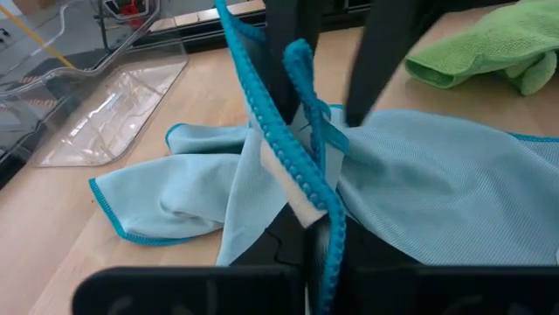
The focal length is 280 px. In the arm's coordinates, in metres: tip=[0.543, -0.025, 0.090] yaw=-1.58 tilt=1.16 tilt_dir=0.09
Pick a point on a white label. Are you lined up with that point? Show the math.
White label: pixel (297, 189)
Where the gripper would land if lowered vertically: (307, 209)
Gap right in the picture ≈ 0.001 m
Gap up in the picture ≈ -0.016 m (measured parallel to the ground, though from here the point appears above the landing spot)
Picture right, in the arm's axes = (cos(yaw), sin(yaw)) = (cos(-1.58), sin(-1.58)) = (-0.009, -1.000)
Picture up, in the arm's axes = (-sin(yaw), cos(yaw)) = (1.000, -0.009)
Move = gap right × picture right + gap up × picture up = 0.001 × (-0.009, -1.000) + (-0.016) × (1.000, -0.009) = (-0.016, -0.001) m
Goal = tip + move = (0.543, -0.025) + (-0.016, -0.001) = (0.527, -0.026) m
Distance to move = √((-0.016)² + (-0.001)²) = 0.016 m
Lined up (within 0.02 m)? 0.016 < 0.02, so yes
